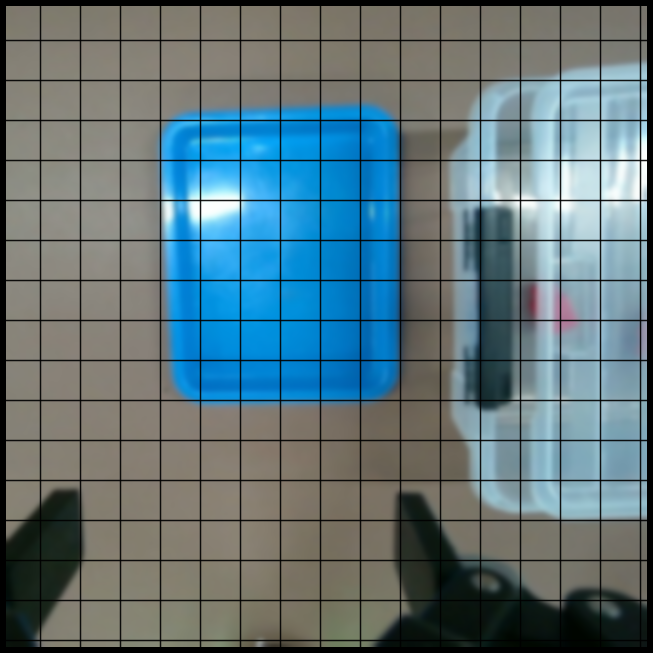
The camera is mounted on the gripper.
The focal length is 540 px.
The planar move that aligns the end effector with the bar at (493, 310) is twenty centimetres to the right and five centimetres up.
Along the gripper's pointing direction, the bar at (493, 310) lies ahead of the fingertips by thirty centimetres.
